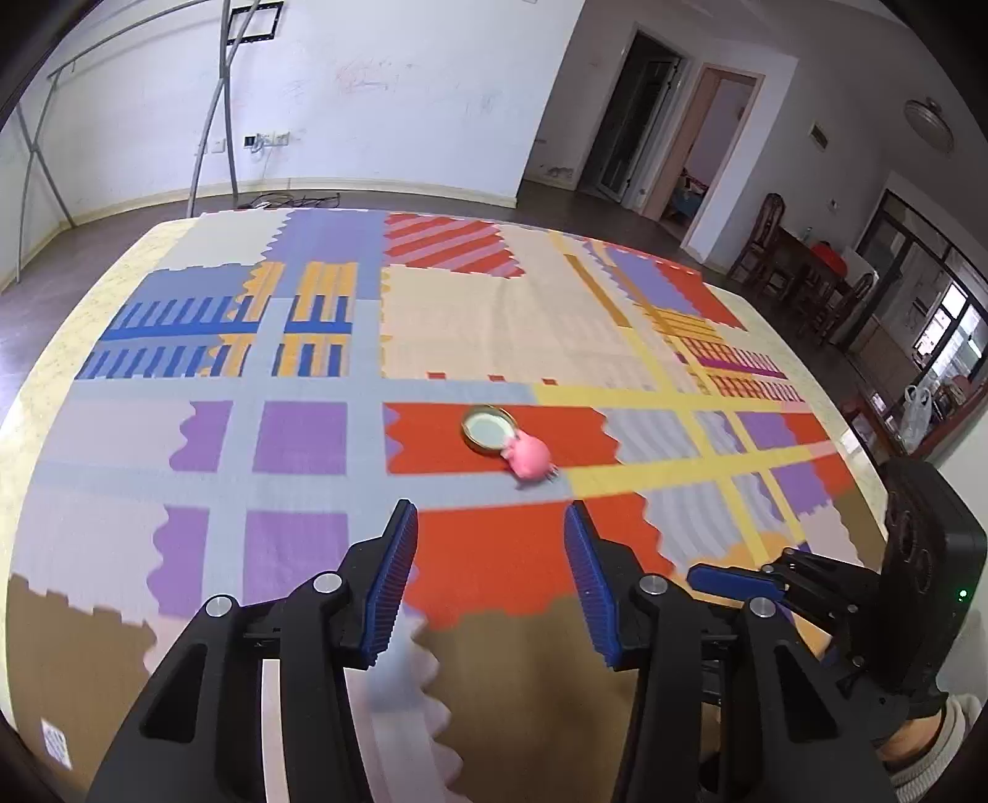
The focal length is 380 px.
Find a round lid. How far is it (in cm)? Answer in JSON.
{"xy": [487, 427], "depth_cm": 27.5}
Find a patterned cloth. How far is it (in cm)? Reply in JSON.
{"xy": [507, 326], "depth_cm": 37.7}
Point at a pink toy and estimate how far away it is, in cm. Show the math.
Pixel: (531, 459)
Opposite edges: (509, 439), (546, 477)
Size in pixels = √((546 - 509)² + (477 - 439)²) = 53 px
True size ≈ 3.5 cm
Depth = focal length · true size / size in pixels = 380 · 3.5 / 53 = 25.1 cm
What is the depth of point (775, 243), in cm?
247.4
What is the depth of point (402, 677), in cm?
15.3
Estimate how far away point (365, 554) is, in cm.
8.9
